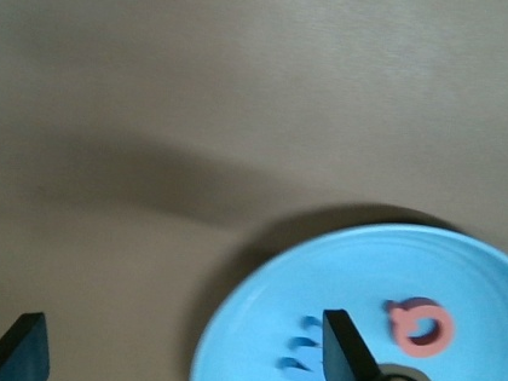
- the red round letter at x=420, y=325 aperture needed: 3 centimeters
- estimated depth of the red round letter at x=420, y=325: 26 centimeters
